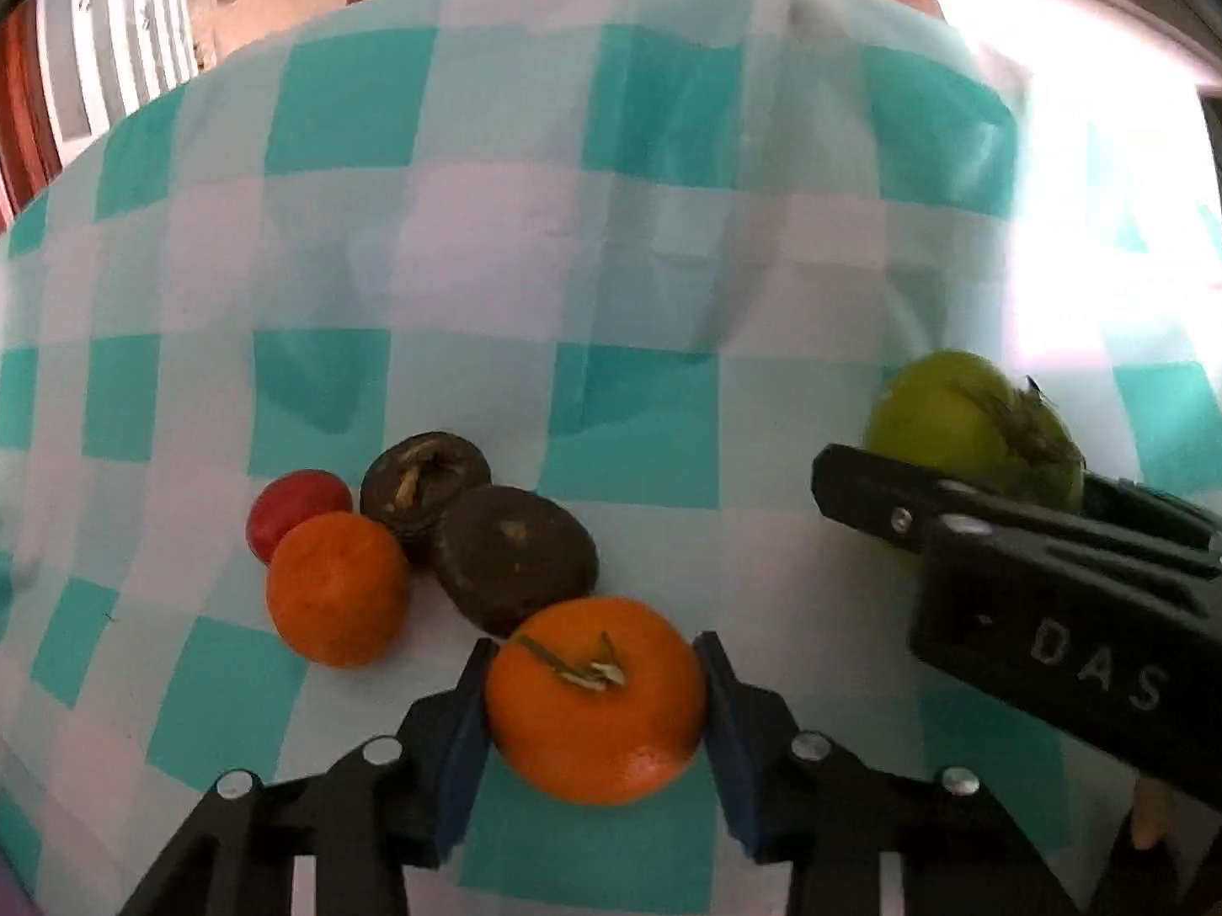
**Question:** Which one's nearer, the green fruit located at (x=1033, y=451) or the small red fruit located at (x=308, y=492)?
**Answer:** The green fruit.

